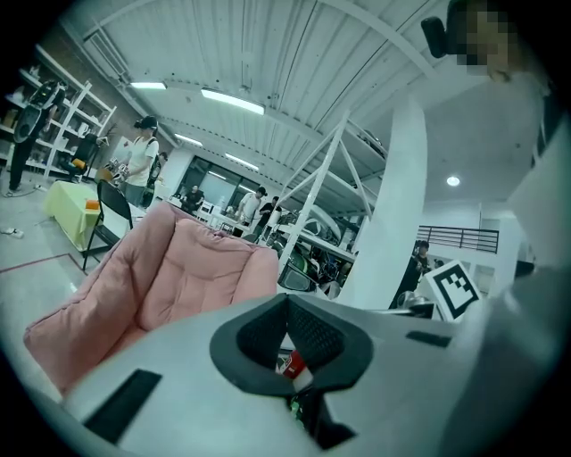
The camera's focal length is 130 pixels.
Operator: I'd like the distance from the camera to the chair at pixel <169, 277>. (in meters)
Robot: 0.439 m
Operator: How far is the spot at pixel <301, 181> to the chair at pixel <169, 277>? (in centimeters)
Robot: 215.5 cm
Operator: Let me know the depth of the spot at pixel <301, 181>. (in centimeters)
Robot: 220.2 cm
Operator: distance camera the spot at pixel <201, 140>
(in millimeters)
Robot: 3782 mm
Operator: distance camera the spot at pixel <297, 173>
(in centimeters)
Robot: 192.8 cm
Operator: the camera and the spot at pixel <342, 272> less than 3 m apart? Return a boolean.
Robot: false
